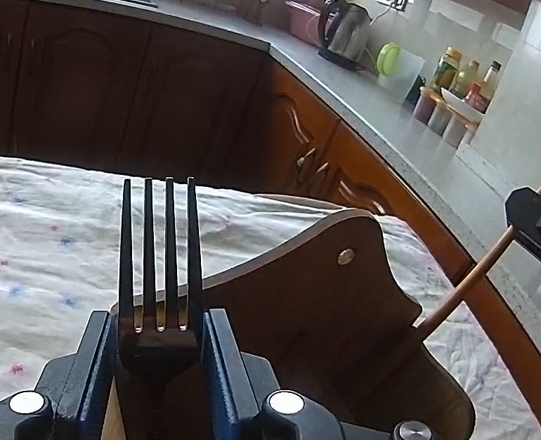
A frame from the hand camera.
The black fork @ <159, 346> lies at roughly 11.0 cm from the camera.
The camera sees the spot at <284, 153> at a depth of 112.3 cm.
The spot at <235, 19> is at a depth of 142.3 cm.
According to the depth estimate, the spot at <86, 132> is 120.1 cm from the camera.
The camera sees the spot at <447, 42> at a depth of 129.8 cm.
